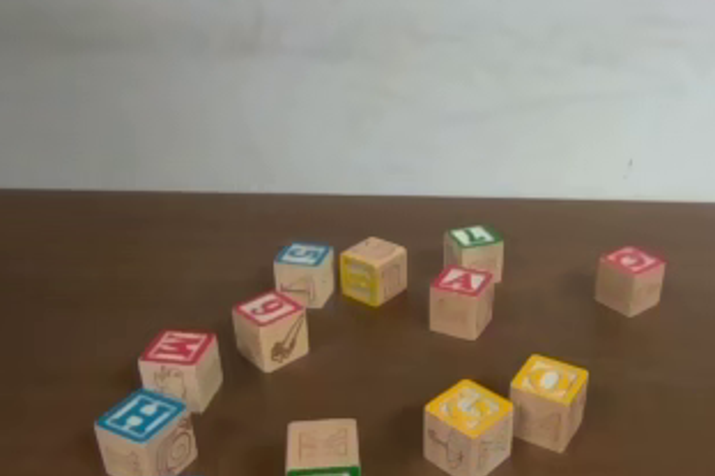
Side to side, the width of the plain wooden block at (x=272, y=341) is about 4 cm.
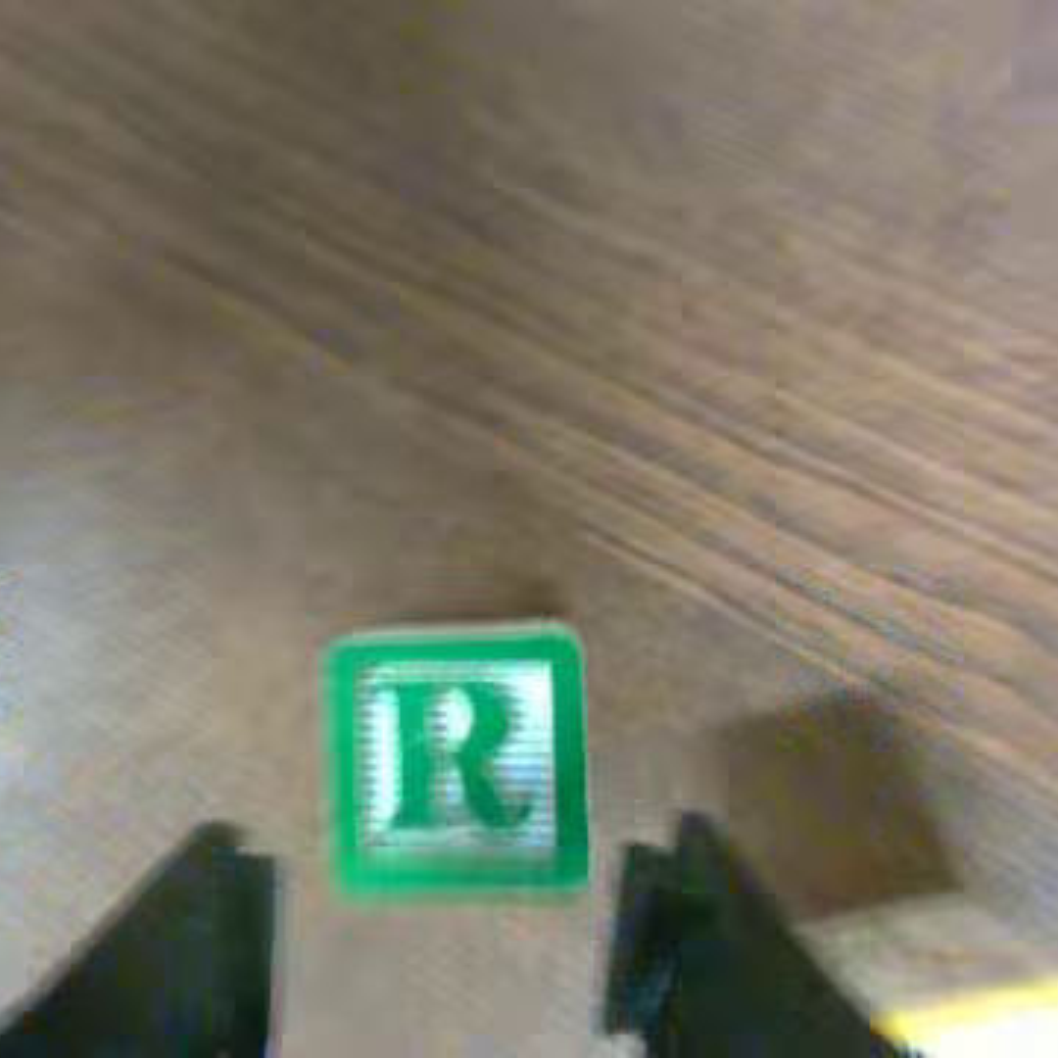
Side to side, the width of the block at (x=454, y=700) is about 3 cm.
